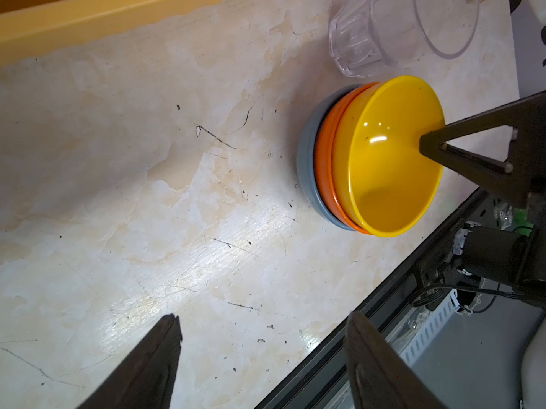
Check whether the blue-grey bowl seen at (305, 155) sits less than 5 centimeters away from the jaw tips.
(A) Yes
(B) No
(B) No
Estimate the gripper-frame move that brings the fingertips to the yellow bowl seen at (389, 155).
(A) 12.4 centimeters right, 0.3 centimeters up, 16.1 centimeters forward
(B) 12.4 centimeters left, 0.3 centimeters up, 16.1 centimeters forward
(A) 12.4 centimeters right, 0.3 centimeters up, 16.1 centimeters forward
